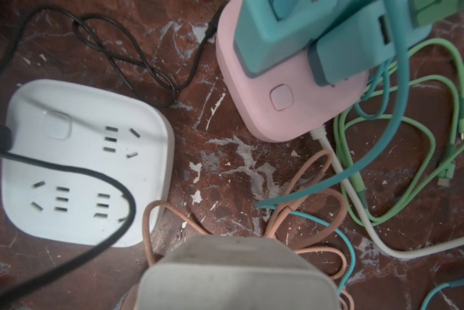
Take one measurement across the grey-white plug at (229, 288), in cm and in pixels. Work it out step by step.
Physical size: about 5.5 cm
Edge pixels: (138, 288), (336, 288)
Size in the image = 336 - 138 = 198 px
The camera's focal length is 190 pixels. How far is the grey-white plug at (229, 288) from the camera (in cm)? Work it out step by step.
Depth = focal length * physical size / size in the image = 190 * 5.5 / 198 = 5.3 cm
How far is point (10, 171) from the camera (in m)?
0.121
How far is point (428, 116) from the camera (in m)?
0.187
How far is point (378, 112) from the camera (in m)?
0.151
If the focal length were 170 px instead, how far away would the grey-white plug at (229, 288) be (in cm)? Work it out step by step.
Depth = focal length * physical size / size in the image = 170 * 5.5 / 198 = 4.7 cm
